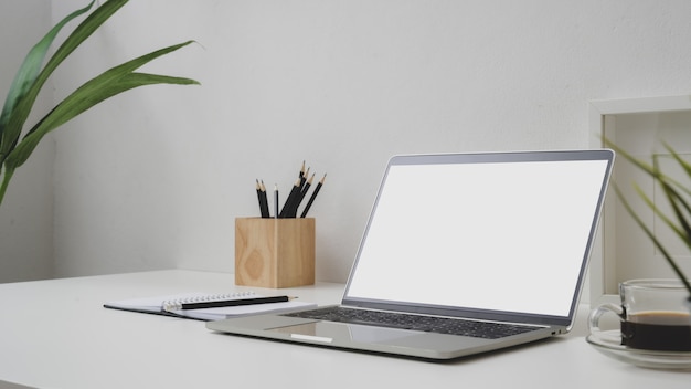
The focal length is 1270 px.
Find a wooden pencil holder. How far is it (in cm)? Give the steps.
Location: (274, 252)
Edge pixels: (235, 252), (314, 251)
Span in pixels = √((314 - 235)² + (252 - 251)²) = 79 px
True span ≈ 9.4 cm
Depth = focal length · true span / span in pixels = 1270 · 9.4 / 79 = 151.1 cm
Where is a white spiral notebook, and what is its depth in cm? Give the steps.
Location: (205, 312)
Edge pixels: (104, 305), (316, 305)
Span in pixels = 316 - 104 = 212 px
True span ≈ 21.6 cm
Depth = focal length · true span / span in pixels = 1270 · 21.6 / 212 = 129.4 cm
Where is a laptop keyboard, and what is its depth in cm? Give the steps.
Location: (415, 322)
Edge pixels: (283, 315), (537, 328)
Span in pixels = √((537 - 283)² + (328 - 315)²) = 254 px
True span ≈ 23.6 cm
Depth = focal length · true span / span in pixels = 1270 · 23.6 / 254 = 118.0 cm
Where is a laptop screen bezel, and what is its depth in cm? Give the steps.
Location: (489, 160)
Edge pixels: (343, 304), (610, 174)
Span in pixels = √((610 - 343)² + (304 - 174)²) = 297 px
True span ≈ 29.4 cm
Depth = focal length · true span / span in pixels = 1270 · 29.4 / 297 = 125.7 cm
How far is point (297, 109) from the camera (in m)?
1.636
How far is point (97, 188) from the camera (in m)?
1.930
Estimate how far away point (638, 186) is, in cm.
132.1
